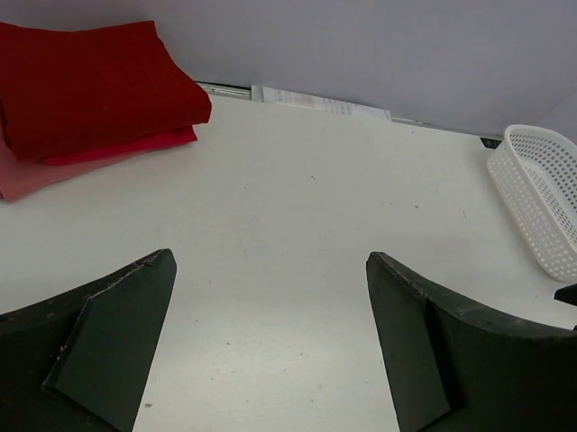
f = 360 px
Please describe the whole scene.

A mostly empty pale surface has a stack of folded red and pink cloth at the upper left and part of a white perforated basket at the right edge. Two dark gripper fingers reach in from the lower corners, and a plain greyish wall or panel runs along the back.

Say the depth of the spot at (297, 91). Use mm. Tell me briefly.

Estimated at 722 mm.

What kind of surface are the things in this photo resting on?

A plain white tabletop

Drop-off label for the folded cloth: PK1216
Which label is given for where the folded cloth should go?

PK1216

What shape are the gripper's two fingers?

Wedge-like, with angled edges

how far apart the point at (315, 101) and the spot at (138, 21)
Use mm. Tell me briefly.

That's roughly 351 mm.

How far away does the point at (315, 101) sit from the point where this was shot? Use mm. Tell me briefly.

It's 727 mm away.

